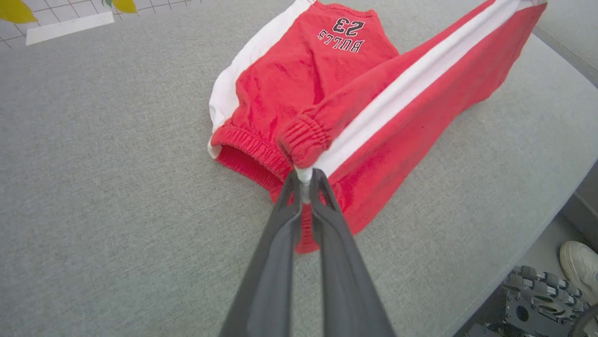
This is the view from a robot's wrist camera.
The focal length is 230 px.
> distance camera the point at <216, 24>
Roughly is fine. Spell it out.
thirty centimetres
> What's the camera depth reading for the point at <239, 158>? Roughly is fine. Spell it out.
twenty centimetres
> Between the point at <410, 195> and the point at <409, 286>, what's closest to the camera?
the point at <409, 286>
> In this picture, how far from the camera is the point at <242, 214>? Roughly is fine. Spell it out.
eighteen centimetres
